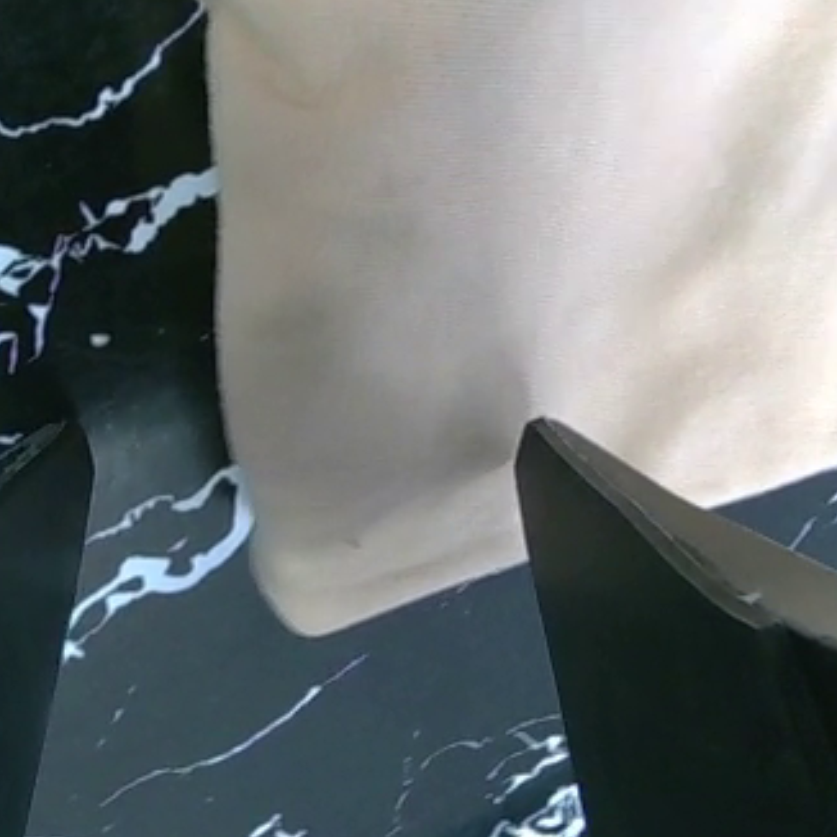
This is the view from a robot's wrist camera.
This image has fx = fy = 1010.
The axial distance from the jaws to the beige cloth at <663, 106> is 5 centimeters.
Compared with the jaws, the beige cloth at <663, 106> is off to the right.
